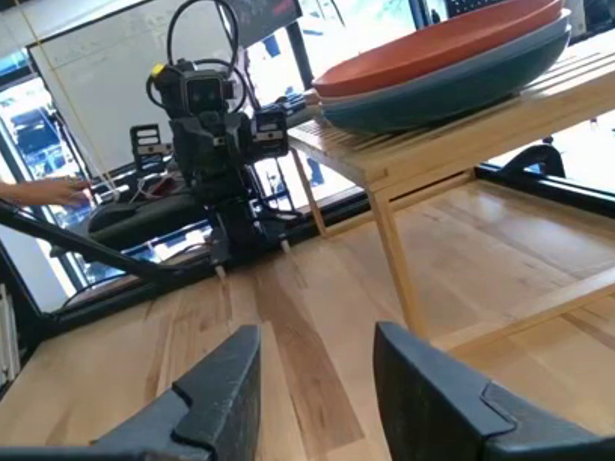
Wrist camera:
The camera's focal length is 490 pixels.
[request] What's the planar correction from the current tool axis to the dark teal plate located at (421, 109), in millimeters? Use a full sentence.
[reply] The sideways and vertical offset from the gripper's axis to the dark teal plate located at (421, 109) is 91 millimeters right and 35 millimeters up.
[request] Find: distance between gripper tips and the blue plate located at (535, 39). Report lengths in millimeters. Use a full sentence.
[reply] The straight-line distance between the gripper tips and the blue plate located at (535, 39) is 293 millimeters.
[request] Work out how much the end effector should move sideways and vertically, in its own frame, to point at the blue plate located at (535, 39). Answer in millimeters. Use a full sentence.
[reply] Aligning the claw with the blue plate located at (535, 39) in the tool frame takes 154 millimeters right and 78 millimeters up.
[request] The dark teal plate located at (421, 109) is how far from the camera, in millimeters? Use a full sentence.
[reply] The dark teal plate located at (421, 109) appears at a camera distance of 331 millimeters.
